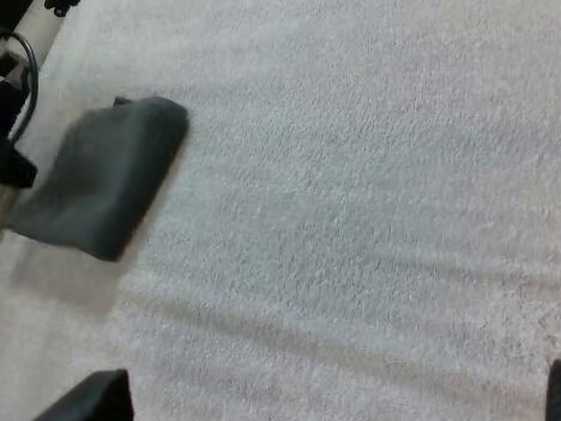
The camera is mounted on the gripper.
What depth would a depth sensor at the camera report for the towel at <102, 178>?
67.3 centimeters

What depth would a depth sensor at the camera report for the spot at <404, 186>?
51.2 centimeters

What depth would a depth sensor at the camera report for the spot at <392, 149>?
53.2 centimeters

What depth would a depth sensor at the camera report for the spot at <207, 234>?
59.4 centimeters

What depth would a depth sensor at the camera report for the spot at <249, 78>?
65.1 centimeters

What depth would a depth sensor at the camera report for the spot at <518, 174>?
47.0 centimeters

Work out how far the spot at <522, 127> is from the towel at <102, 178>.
37.5 centimeters

